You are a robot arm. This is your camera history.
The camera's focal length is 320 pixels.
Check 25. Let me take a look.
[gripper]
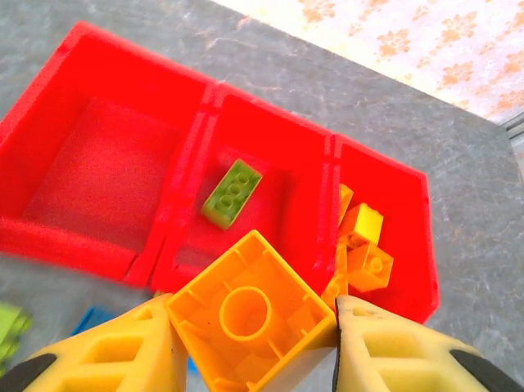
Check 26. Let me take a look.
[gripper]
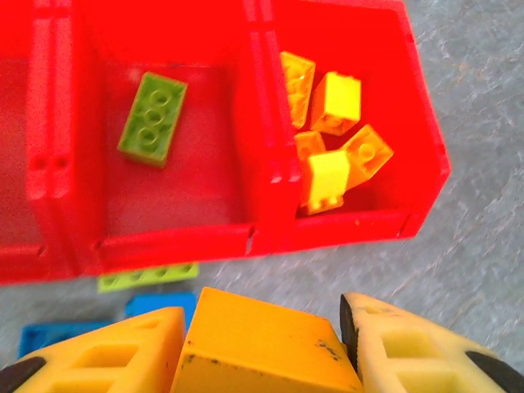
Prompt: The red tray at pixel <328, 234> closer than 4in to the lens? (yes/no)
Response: No.

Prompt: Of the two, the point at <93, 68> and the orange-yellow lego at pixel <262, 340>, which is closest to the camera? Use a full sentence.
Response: Looking at the point at <93, 68> and the orange-yellow lego at pixel <262, 340>, the camera sits closer to the orange-yellow lego at pixel <262, 340>.

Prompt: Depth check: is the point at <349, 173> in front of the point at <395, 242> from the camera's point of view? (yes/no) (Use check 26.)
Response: Yes.

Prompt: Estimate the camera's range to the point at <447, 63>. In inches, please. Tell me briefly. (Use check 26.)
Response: The camera is separated from the point at <447, 63> by 13.9in.

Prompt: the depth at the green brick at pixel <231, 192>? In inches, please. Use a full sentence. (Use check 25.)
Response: The green brick at pixel <231, 192> has a depth from the camera of 12.2in.

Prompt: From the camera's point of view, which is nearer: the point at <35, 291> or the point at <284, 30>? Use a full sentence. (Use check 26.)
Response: For the point at <35, 291> versus the point at <284, 30>, closer to the camera is the point at <35, 291>.

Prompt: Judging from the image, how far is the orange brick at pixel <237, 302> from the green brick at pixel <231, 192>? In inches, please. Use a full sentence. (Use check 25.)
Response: Between the orange brick at pixel <237, 302> and the green brick at pixel <231, 192>, the distance is 9.0in.

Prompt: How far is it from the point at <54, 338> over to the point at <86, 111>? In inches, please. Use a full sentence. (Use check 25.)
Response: The point at <86, 111> lies at a distance from the point at <54, 338> of about 7.9in.

